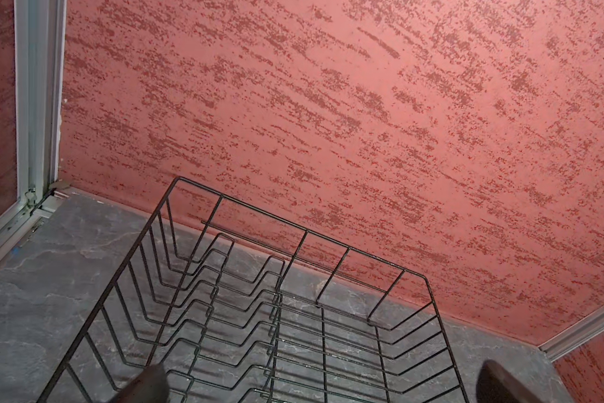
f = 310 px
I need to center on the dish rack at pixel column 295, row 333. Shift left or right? left
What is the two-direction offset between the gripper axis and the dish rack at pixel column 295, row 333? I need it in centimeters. 4.1 cm left; 31.1 cm down
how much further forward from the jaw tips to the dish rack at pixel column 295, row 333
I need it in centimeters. 29.1 cm
